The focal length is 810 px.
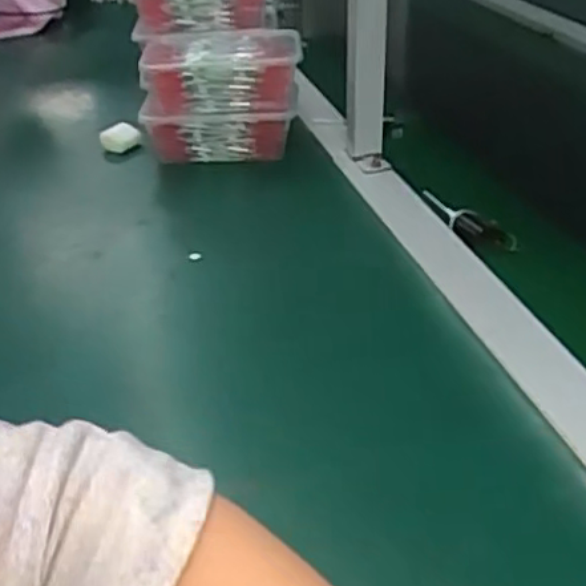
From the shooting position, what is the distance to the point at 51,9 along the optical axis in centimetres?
121.1

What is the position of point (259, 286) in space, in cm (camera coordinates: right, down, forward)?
(-3.4, -0.6, 80.4)

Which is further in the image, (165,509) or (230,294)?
(230,294)

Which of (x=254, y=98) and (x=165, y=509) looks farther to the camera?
(x=254, y=98)

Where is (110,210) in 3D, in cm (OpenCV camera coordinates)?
(-19.5, -8.8, 84.9)

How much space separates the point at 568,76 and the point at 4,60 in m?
0.869

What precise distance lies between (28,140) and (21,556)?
918 mm

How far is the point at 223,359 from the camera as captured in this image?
84.8 centimetres

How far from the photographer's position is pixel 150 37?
0.856 metres

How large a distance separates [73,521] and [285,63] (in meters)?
0.644

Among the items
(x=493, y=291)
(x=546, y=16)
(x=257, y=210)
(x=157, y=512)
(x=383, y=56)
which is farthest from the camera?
(x=383, y=56)

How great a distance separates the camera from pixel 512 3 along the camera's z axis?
1.167m

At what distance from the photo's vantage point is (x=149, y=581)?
0.704 feet

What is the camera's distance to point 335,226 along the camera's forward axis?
2.473ft

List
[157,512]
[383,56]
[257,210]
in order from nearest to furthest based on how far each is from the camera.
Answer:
[157,512] < [257,210] < [383,56]

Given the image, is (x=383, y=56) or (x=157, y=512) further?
(x=383, y=56)

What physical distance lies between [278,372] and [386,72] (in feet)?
2.172

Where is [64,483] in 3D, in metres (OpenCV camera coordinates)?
(-0.067, 0.055, 0.229)

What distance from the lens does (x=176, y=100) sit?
2.613 feet

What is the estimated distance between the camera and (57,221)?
0.894 m

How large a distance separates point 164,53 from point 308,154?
18.7 cm

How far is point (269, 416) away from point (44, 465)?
60.7 cm

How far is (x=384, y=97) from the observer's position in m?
1.341
